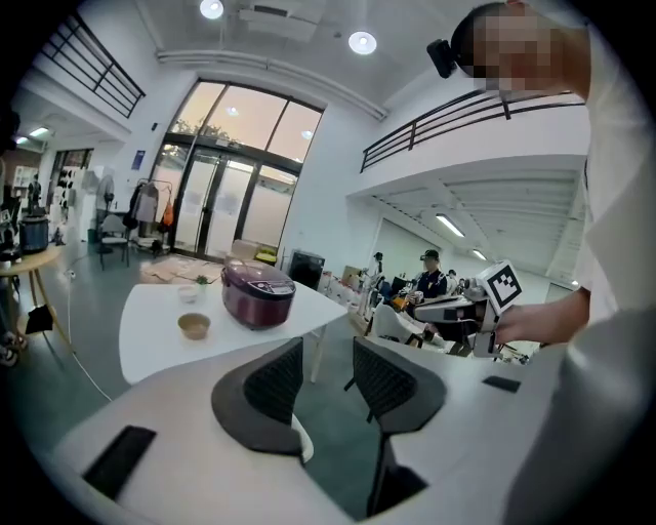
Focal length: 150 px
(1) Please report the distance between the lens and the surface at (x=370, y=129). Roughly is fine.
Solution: 321 centimeters
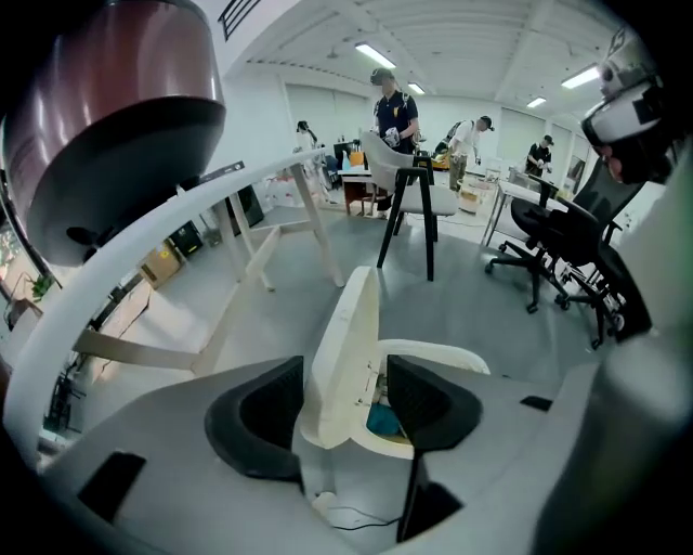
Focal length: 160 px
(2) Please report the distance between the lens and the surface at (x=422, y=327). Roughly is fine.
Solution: 74 centimeters
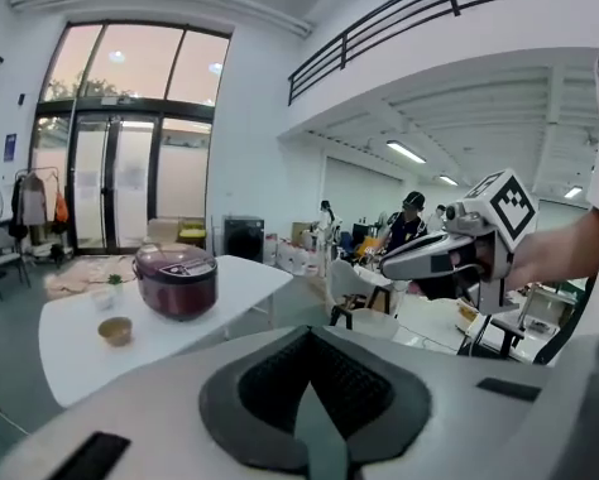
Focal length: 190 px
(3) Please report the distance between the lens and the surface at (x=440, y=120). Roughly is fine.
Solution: 198 centimeters
